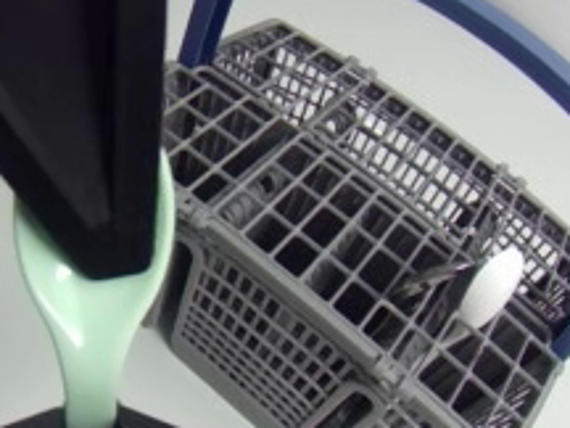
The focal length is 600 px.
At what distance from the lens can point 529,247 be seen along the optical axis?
0.277 meters

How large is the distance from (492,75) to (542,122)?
74 mm

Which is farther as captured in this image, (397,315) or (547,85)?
(397,315)

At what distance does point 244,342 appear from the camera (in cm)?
26.3

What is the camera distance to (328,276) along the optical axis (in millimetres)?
239

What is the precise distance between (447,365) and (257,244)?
0.301 ft

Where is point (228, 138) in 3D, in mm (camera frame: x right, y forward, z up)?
(-24, 259, 32)

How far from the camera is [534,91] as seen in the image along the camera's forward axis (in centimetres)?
63.2

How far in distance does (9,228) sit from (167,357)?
127 mm

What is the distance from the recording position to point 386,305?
8.93 inches

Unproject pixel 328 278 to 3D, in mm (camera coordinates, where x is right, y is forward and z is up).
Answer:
(18, 239, -25)

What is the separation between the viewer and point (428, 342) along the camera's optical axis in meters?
0.223

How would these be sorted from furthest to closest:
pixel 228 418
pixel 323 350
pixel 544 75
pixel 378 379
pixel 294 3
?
pixel 294 3, pixel 228 418, pixel 323 350, pixel 378 379, pixel 544 75

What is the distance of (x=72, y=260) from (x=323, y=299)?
0.480 ft

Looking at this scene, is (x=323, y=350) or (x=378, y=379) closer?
(x=378, y=379)

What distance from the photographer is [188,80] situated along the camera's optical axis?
279mm

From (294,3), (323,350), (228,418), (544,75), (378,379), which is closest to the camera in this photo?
(544,75)

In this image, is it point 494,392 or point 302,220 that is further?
point 302,220

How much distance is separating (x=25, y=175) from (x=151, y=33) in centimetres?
2.5

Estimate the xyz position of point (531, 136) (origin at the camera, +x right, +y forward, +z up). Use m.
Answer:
(0.254, 0.569, 0.079)

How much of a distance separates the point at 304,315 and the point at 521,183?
0.153 metres

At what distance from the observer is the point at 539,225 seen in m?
0.290

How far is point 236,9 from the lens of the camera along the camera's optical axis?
557 mm
